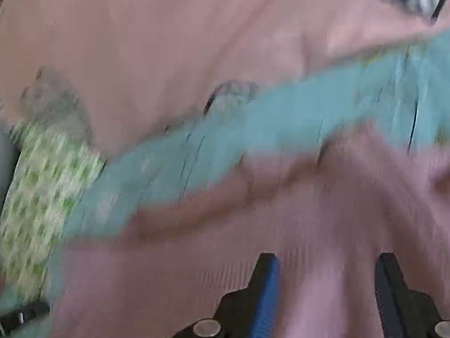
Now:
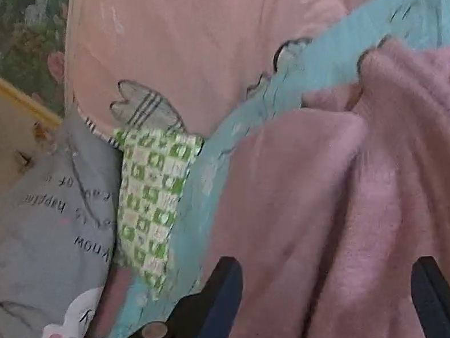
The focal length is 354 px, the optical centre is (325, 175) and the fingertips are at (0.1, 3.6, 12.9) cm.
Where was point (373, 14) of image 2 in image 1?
[337, 87]
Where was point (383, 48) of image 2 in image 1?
[361, 137]
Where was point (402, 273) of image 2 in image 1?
out of view
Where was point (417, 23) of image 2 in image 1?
[388, 113]
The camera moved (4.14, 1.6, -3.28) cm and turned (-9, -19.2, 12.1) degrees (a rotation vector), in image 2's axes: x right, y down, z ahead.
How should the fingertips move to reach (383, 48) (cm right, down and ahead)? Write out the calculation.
Same point in image 1: (361, 137)
Lens distortion: small
Without the rotation = (361, 137) rotated by (9, 19.2, -12.1) degrees = (476, 51)
Shift in x = 476 − 383 = 93 px
Pixels from centre = 476 − 325 = 151 px
Depth = (focal length × move right − pixels from centre × move ahead) ÷ shift = (354 × 4.14 − 151 × (-3.28)) ÷ 93 = (1465.56 − (-495.28)) ÷ 93 = 1960.84 ÷ 93 = 21.1 cm
Right of the camera ≈ 3.7 cm
Down from the camera ≈ -8.0 cm
Offset = (right, down, depth) − fingertips = (3.7, -8.0, 21.1) − (0.1, 3.6, 12.9) = (3.6, -11.6, 8.2) cm
Between the fingers? no
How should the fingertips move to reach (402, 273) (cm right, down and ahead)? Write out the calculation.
Same point in image 1: out of view, so can't triangulate
Estimated depth ≈ 17.3 cm
Right of the camera ≈ 4.0 cm
Down from the camera ≈ 5.0 cm
Offset = (right, down, depth) − fingertips = (4.0, 5.0, 17.3) − (0.1, 3.6, 12.9) = (3.9, 1.4, 4.4) cm
Between the fingers? no
